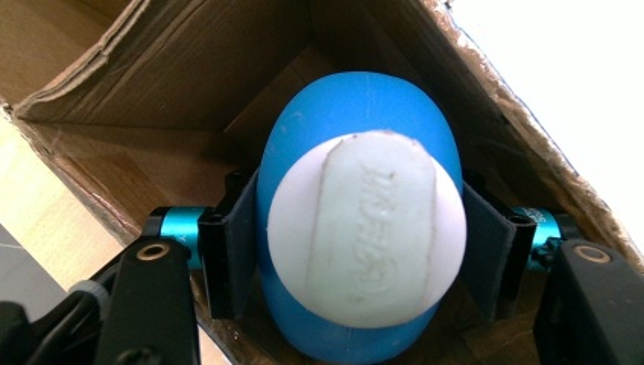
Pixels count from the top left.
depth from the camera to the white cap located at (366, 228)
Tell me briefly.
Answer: It's roughly 2.4 in from the lens.
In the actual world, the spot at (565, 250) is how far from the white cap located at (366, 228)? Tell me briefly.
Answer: The distance is about 1.7 in.
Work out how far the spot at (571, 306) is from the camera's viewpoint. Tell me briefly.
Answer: Approximately 2.4 in.
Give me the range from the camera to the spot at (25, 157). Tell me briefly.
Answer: Roughly 11.0 in.
